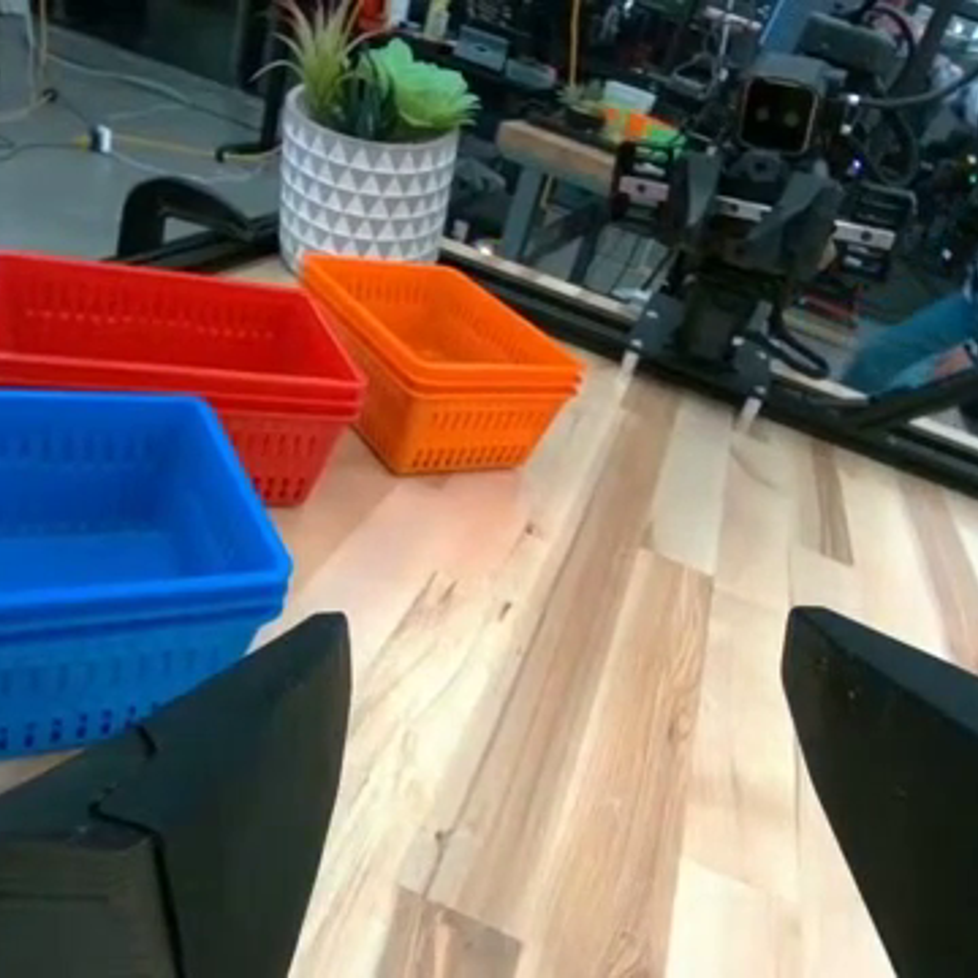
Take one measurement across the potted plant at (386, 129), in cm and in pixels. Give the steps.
Physical size ≈ 13.7 cm
Opposite edges: (285, 136), (464, 125)
Apparent size = √((464 − 285)² + (136 − 125)²) = 179 px
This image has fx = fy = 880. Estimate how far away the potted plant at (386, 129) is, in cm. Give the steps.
Depth = focal length × physical size / apparent size = 880 × 13.7 / 179 = 67.4 cm
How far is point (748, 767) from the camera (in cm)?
36.3
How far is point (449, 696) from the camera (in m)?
0.348
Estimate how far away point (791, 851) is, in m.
0.328
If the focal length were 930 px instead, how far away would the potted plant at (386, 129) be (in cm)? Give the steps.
Depth = focal length × physical size / apparent size = 930 × 13.7 / 179 = 71.2 cm
